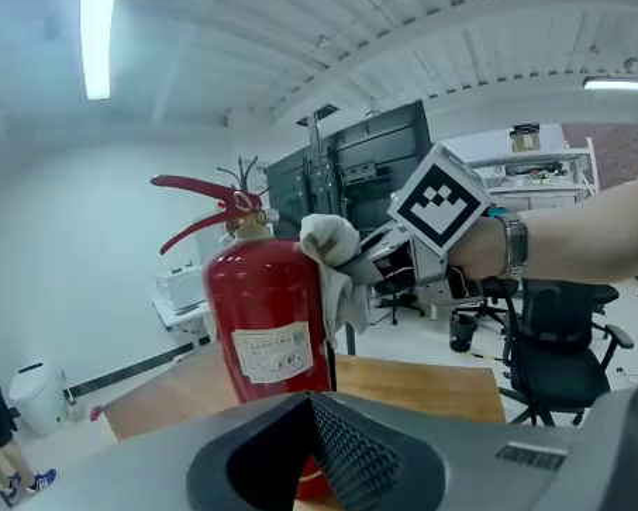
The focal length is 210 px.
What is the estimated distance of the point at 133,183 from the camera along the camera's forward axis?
1.754 meters

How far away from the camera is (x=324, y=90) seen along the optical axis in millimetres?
2265

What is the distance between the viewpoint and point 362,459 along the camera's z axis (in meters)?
0.058

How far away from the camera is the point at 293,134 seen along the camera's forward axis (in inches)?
125.22

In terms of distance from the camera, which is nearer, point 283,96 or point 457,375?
point 457,375

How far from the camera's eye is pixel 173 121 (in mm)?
2054

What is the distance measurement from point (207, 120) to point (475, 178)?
320.4 cm

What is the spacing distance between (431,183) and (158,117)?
116.91 inches

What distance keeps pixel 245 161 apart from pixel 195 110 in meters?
0.958

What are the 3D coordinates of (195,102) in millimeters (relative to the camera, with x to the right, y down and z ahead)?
(-1451, -1905, 2071)

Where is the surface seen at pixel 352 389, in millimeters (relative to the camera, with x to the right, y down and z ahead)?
(91, 340, 477)

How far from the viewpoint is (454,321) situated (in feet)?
5.359

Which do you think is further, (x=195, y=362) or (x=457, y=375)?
(x=195, y=362)

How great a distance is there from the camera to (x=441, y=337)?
1855 millimetres

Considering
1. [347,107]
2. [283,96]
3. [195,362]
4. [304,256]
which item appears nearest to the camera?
[304,256]

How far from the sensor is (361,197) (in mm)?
1110

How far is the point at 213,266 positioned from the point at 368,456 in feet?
0.624

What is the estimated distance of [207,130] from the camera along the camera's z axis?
7.758 ft

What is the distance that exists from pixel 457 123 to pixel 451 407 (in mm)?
3883

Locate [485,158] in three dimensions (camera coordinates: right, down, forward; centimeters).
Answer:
(257.3, -156.4, 275.3)

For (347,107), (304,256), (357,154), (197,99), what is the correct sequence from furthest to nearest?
(347,107) > (197,99) > (357,154) > (304,256)

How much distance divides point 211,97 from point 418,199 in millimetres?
3028
